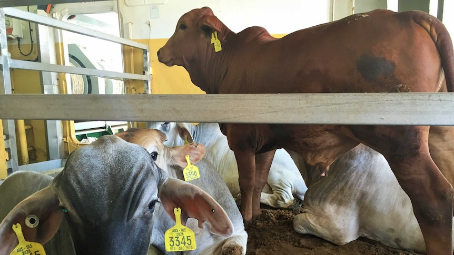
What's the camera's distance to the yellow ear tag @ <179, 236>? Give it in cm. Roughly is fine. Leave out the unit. 115
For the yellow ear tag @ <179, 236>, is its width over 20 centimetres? no
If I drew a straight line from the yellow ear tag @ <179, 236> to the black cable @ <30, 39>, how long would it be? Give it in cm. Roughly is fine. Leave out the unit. 220
